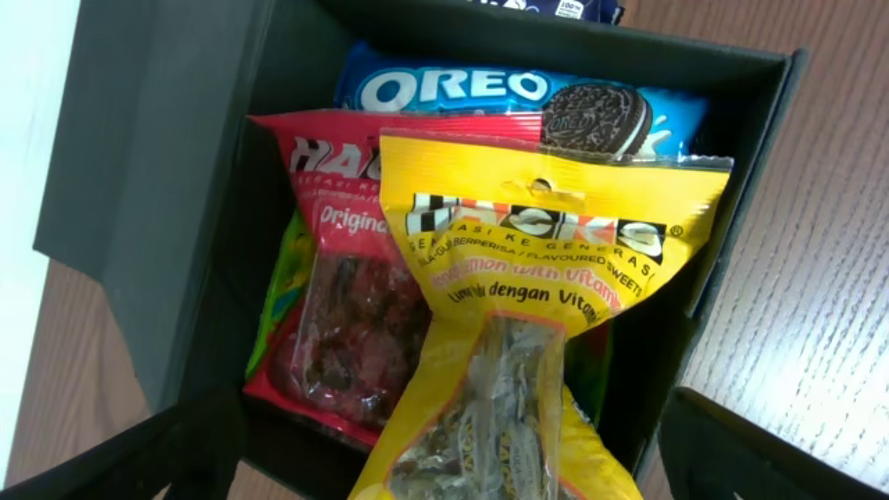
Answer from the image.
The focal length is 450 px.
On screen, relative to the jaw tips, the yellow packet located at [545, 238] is higher.
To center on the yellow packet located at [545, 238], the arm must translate right.
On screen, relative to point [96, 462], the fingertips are higher.
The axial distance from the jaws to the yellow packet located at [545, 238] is 2.2 inches.
